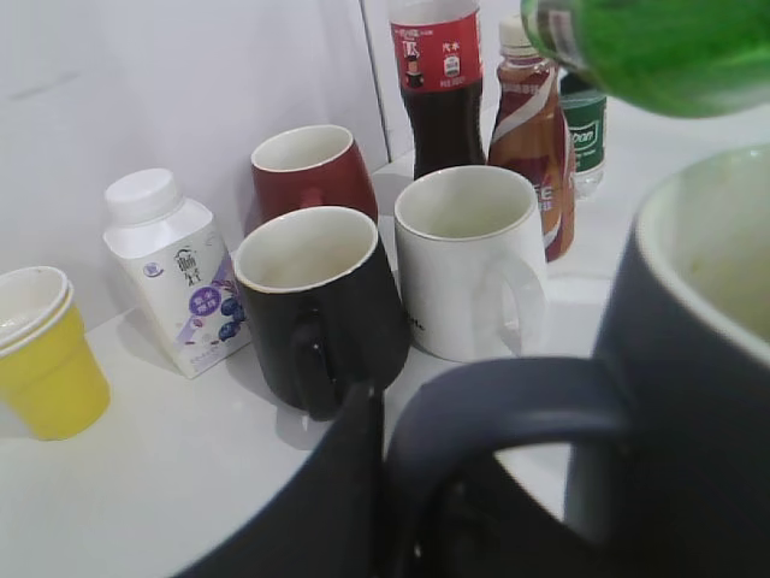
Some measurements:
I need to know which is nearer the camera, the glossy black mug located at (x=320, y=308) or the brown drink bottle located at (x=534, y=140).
I'd say the glossy black mug.
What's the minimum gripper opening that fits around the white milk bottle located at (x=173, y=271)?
5.7 centimetres or so.
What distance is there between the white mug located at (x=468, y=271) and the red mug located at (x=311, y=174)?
The distance is about 15.8 centimetres.
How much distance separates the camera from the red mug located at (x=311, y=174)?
It's about 42.1 centimetres away.
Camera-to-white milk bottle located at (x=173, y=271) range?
Estimated at 35.0 centimetres.
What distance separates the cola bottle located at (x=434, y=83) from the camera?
42.2 centimetres from the camera.
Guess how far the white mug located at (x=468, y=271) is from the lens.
31.8 centimetres, roughly.
